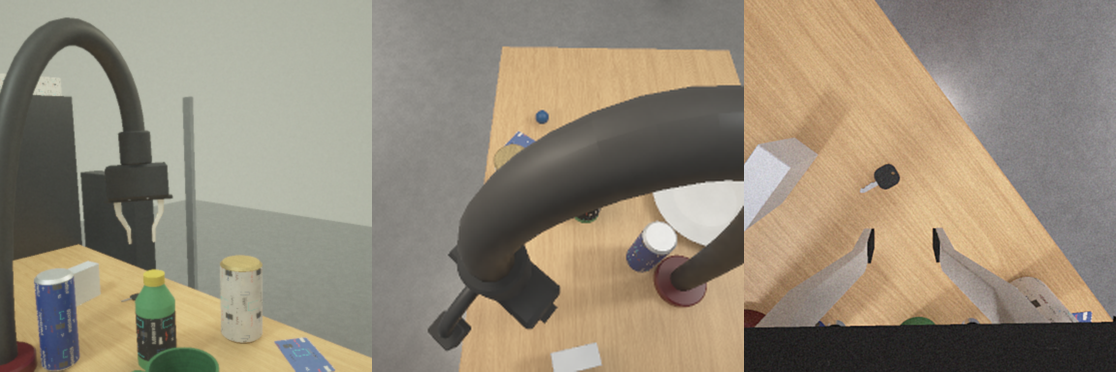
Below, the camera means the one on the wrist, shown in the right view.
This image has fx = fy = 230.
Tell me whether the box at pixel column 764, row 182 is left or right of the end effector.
Should be left.
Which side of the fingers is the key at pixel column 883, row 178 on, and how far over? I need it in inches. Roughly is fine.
Close to 1in to the left.
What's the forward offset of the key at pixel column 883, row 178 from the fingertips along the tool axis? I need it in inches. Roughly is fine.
4in.
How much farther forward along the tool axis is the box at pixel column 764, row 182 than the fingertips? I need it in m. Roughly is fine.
Roughly 0.05m.
